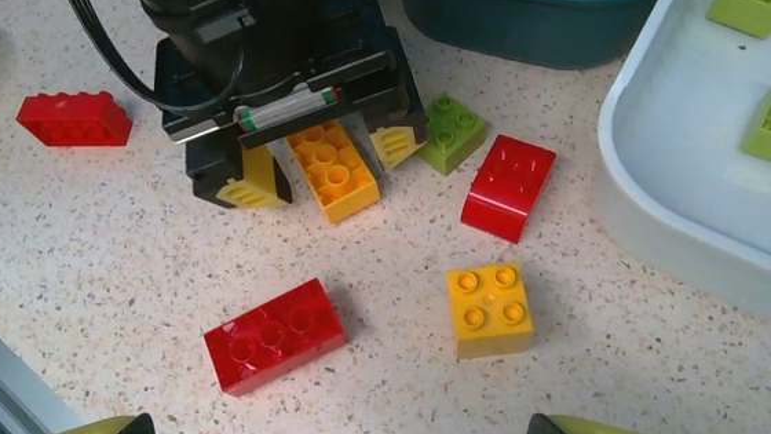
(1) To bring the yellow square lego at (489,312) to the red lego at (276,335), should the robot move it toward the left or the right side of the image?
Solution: left
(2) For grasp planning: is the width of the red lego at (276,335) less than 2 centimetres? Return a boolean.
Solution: false
